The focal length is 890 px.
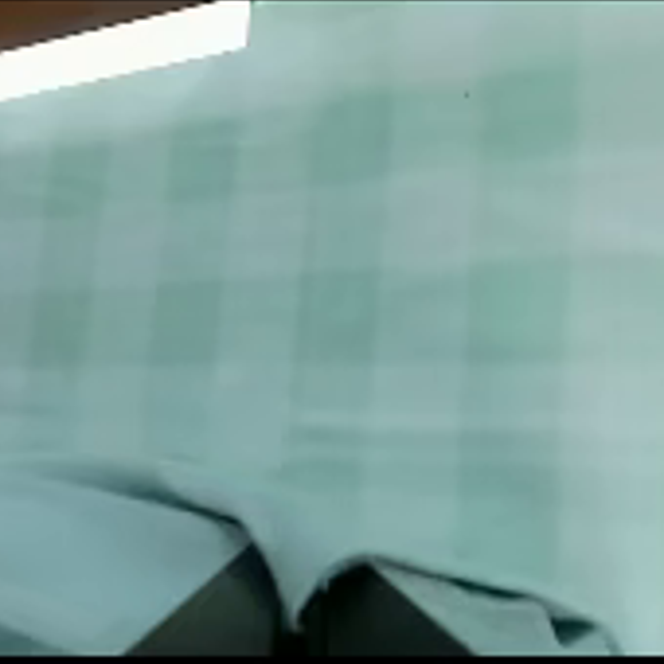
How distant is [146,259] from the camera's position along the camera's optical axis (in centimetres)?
43.2

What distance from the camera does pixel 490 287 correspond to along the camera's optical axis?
1.175 feet

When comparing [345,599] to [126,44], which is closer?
[345,599]

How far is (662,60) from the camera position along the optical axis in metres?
0.346

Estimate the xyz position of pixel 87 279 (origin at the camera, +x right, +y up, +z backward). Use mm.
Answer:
(-123, 27, -446)

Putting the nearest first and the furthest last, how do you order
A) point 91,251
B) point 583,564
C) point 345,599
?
point 345,599 < point 583,564 < point 91,251

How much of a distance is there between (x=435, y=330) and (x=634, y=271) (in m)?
0.078

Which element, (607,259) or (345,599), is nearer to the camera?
(345,599)

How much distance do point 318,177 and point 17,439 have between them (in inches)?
8.02

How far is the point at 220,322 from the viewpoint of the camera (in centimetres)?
40.9

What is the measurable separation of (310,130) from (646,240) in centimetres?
15.3

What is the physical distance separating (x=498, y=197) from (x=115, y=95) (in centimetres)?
21.3

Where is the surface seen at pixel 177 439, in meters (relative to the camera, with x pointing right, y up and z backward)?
(-0.071, -0.050, -0.408)

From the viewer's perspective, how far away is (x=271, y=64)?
0.423m

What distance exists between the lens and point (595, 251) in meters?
0.344

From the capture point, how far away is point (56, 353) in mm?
447

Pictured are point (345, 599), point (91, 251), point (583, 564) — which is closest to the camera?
point (345, 599)

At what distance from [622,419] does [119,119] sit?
28.5 cm

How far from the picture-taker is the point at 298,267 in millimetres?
396

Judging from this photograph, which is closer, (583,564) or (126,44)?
(583,564)

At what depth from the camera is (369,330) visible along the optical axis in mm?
377

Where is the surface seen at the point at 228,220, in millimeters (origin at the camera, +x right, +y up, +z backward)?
(-48, 52, -416)

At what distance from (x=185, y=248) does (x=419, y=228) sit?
0.116m
